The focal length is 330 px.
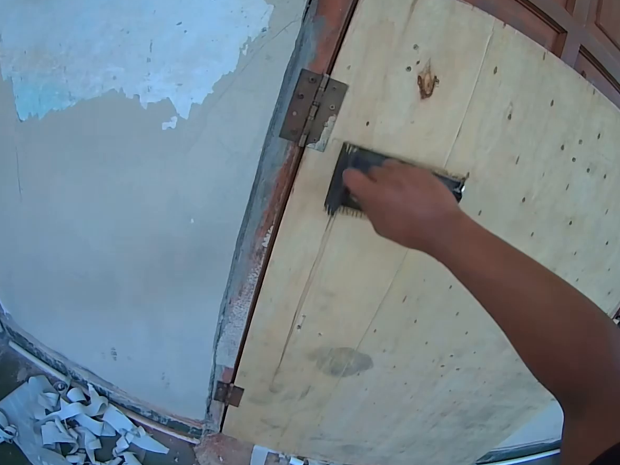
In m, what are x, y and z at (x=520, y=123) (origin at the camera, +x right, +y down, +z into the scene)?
(0.291, -0.149, 0.361)

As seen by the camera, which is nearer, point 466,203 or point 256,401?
point 466,203

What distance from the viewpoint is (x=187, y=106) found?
14.76 inches

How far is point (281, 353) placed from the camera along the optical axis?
59.4 cm

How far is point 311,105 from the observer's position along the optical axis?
392mm

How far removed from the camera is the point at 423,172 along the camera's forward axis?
0.341m

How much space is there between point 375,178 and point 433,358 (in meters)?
0.402

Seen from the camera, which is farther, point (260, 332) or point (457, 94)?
point (260, 332)

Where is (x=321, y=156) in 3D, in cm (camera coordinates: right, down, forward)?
(1.5, -10.1, 42.3)

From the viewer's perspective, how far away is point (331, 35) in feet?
1.153

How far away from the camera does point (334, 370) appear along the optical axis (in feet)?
1.952

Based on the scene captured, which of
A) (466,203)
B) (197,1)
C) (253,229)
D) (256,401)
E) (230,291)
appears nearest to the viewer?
(197,1)

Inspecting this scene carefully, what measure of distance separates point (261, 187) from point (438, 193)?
240 mm

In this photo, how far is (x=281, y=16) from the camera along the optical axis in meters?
0.322

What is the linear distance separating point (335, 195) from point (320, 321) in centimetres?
23.8

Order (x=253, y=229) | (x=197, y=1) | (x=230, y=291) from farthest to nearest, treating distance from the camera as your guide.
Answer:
(x=230, y=291) > (x=253, y=229) > (x=197, y=1)

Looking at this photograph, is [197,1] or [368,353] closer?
[197,1]

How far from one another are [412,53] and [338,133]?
0.476 ft

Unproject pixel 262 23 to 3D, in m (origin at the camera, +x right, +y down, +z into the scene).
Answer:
(-0.059, -0.248, 0.326)

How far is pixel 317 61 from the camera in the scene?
367 millimetres

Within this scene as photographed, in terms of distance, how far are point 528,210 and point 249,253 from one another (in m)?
0.438

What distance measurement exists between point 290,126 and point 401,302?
1.062ft

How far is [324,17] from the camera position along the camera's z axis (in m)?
0.339
